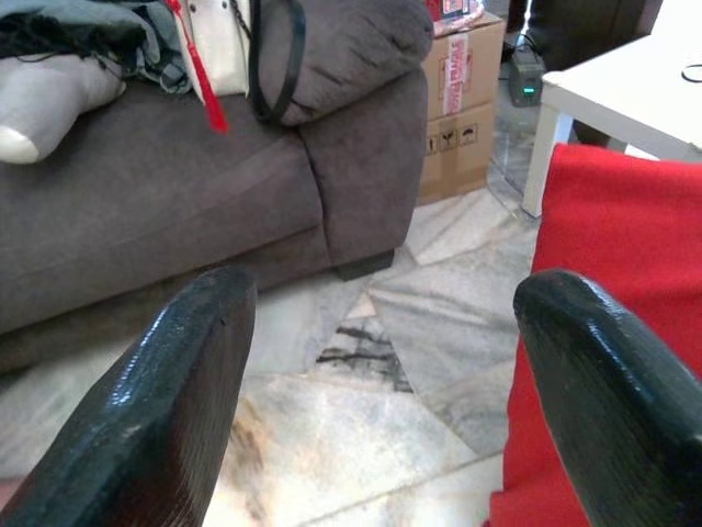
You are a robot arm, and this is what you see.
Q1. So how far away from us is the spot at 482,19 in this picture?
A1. about 91 cm

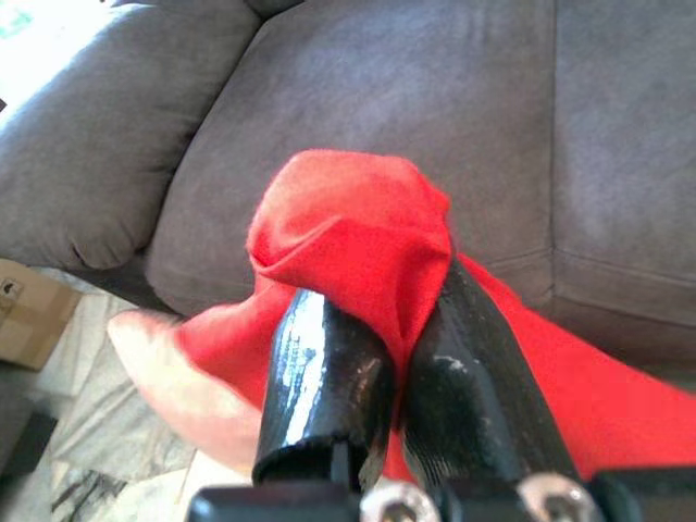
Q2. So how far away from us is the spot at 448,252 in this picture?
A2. about 6 cm

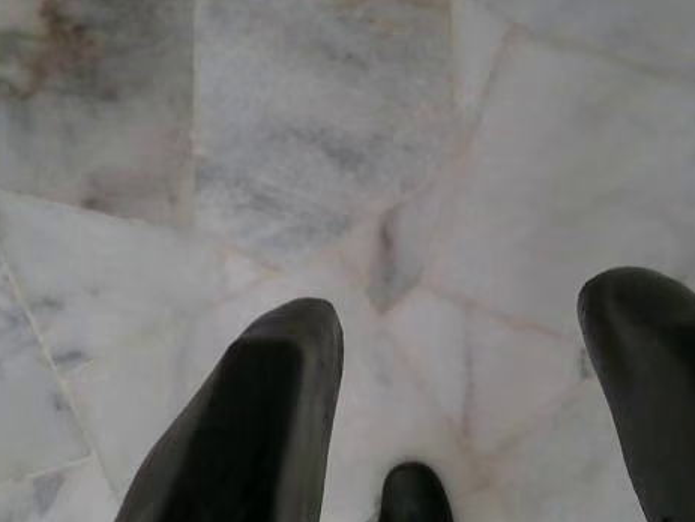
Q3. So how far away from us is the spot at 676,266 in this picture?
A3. about 63 cm

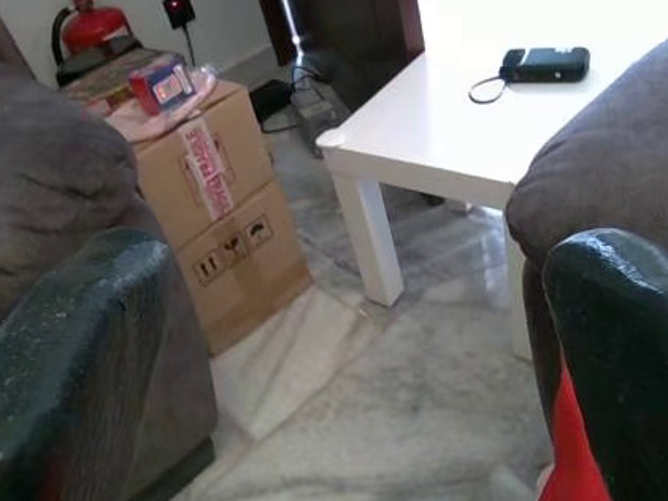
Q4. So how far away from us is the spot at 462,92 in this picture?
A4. about 95 cm

